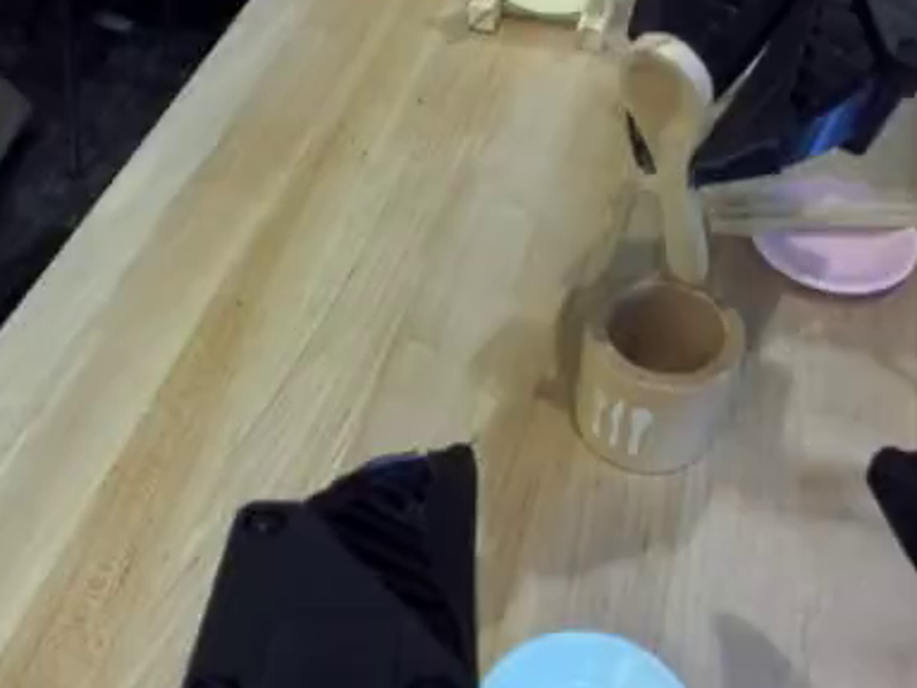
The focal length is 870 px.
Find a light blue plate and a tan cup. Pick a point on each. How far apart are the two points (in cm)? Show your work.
Light blue plate: at (571, 670), depth ≈ 30.0 cm
Tan cup: at (662, 342), depth ≈ 35.0 cm
Difference in the image plane ≈ 12.4 cm
Depth difference = 35.0 - 30.0 = 5.0 cm
Straight-line distance = sqrt(difference in the image plane^2 + depth difference^2) = sqrt(12.4^2 + 5.0^2) = 13.4 cm
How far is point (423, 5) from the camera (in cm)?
55.7
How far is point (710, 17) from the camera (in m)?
0.26
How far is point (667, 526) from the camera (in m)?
0.34
